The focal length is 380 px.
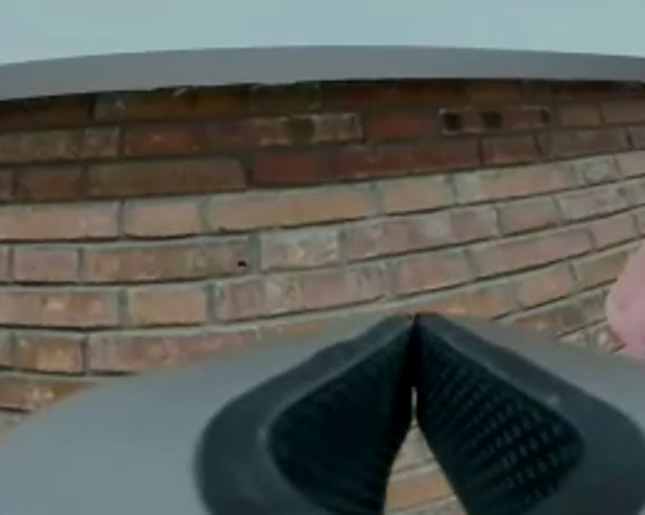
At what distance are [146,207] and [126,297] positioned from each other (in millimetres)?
123

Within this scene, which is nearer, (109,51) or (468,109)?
(109,51)

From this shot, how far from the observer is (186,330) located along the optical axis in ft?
1.697

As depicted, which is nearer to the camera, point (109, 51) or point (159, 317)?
point (109, 51)

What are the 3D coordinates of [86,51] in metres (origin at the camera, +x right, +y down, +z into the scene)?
(-0.294, -0.219, 0.386)

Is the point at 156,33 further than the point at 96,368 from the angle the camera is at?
No

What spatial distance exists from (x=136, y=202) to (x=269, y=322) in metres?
0.243

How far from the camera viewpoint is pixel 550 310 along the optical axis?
538mm

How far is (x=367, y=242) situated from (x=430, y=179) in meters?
0.135

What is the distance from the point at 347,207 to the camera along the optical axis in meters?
0.535

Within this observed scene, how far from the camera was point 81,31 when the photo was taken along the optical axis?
15.23 inches

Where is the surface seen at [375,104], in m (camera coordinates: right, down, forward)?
(0.076, -0.233, 0.545)

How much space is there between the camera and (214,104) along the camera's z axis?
1.749 ft

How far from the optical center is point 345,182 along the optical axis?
53.6 centimetres

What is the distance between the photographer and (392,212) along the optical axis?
21.13 inches

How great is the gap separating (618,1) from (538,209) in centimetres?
43.5

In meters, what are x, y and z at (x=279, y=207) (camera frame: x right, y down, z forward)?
(-0.060, -0.067, 0.530)

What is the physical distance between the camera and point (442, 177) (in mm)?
544

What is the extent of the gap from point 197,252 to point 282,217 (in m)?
0.123

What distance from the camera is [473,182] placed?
54.5cm

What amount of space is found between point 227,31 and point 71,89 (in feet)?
0.825
